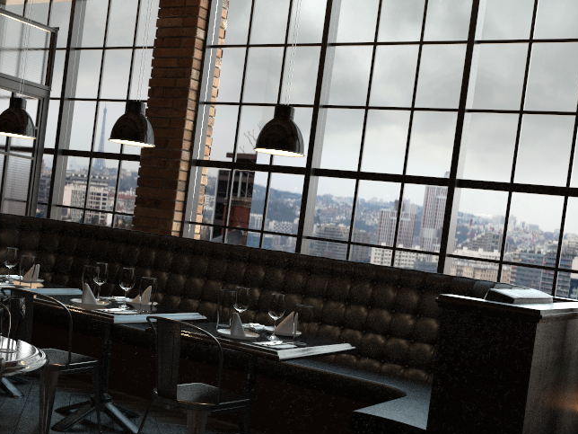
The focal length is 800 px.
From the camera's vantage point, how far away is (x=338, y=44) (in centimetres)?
651

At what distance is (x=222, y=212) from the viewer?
22.9 ft

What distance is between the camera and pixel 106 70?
786cm

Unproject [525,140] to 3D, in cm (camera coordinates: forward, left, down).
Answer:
(567, -168, -54)

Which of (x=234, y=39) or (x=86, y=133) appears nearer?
(x=234, y=39)

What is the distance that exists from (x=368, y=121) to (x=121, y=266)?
2392 mm

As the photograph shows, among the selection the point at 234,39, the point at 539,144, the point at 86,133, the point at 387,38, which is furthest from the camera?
the point at 86,133

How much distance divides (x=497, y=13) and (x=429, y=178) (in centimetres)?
128

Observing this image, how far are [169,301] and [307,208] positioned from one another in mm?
1340

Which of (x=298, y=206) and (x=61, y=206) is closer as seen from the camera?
(x=298, y=206)

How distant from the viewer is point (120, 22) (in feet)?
25.6

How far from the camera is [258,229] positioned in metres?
6.78

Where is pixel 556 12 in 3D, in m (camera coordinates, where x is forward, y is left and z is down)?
(5.64, -1.87, -1.43)

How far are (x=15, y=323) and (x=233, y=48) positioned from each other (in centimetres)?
452

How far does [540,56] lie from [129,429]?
3.76 metres

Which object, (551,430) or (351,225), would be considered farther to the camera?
(351,225)

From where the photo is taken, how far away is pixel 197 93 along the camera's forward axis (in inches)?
282

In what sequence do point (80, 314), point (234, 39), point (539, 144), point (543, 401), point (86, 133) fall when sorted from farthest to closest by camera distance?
1. point (86, 133)
2. point (234, 39)
3. point (539, 144)
4. point (80, 314)
5. point (543, 401)

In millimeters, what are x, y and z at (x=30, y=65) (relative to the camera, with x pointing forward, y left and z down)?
(7831, 2504, -1468)

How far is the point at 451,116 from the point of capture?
235 inches

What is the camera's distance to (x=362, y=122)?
635cm

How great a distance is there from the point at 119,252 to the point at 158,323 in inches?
117

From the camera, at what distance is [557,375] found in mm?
3842
